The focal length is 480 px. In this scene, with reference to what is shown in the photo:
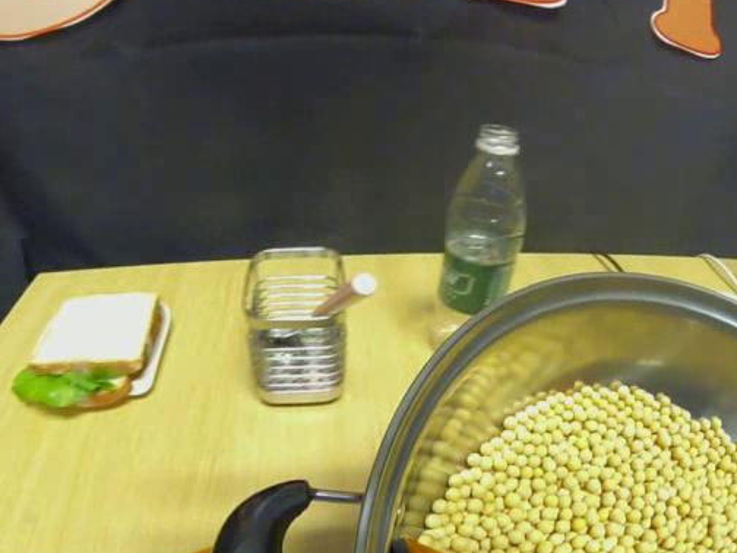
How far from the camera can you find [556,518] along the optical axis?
6.36 inches

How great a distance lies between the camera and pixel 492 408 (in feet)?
0.648

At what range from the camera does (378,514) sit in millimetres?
112

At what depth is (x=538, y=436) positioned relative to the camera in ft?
0.653

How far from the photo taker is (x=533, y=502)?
16.8 cm

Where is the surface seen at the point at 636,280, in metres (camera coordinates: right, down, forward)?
(0.134, -0.002, 0.206)

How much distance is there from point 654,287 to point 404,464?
0.548ft

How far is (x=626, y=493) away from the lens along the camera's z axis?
0.557 ft

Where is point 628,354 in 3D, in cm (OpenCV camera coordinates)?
(14.2, 4.3, 22.2)

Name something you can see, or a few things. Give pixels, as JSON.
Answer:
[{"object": "wire holder", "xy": [296, 328]}, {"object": "green leaf", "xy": [62, 388]}, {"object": "wooden table", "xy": [25, 511]}]

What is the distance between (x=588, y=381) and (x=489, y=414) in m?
0.070

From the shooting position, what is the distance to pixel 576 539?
152 mm

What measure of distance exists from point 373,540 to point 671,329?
199 millimetres

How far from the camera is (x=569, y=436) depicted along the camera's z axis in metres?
0.200
